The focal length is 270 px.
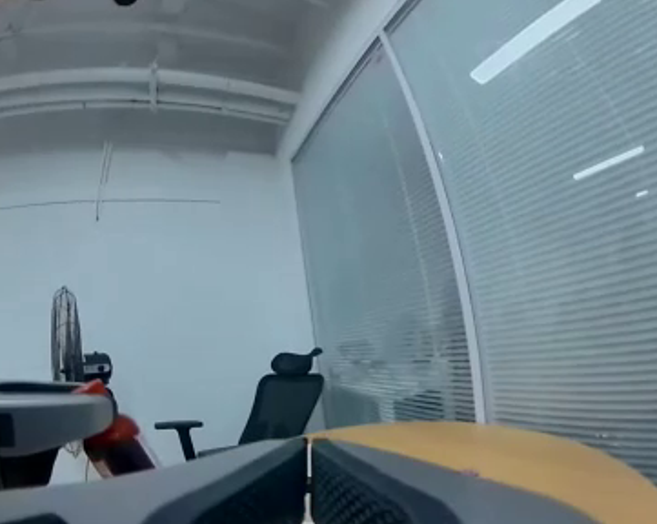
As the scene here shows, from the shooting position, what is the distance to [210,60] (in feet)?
6.861

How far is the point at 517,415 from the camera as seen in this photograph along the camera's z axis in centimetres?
62.7

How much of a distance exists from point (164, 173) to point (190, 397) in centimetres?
159.2

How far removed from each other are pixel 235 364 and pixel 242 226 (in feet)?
3.195

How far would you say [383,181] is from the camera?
1.202m

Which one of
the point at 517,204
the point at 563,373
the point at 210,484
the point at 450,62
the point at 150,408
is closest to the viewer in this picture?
the point at 210,484

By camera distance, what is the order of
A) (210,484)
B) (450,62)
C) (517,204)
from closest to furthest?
(210,484) < (517,204) < (450,62)

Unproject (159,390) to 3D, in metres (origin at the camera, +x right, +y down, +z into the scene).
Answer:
(-1.031, 0.753, 1.381)

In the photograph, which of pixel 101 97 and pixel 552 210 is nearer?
pixel 552 210

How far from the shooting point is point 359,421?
4.173 feet

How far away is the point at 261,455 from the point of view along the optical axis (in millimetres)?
74

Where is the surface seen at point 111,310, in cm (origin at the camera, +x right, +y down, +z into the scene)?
(-133.9, 26.0, 141.1)

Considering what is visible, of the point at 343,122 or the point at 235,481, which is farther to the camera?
the point at 343,122

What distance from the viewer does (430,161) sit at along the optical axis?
0.941m

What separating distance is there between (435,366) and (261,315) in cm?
121.0

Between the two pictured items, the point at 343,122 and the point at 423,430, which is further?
the point at 343,122

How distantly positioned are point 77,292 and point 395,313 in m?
1.861

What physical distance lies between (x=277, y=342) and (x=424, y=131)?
1.465m

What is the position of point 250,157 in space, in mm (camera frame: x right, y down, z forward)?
(-635, -877, 2202)

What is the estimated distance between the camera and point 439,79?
0.920 m

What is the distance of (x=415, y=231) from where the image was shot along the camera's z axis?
40.62 inches

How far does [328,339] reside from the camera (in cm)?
156.4

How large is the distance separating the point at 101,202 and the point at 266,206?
1199 mm
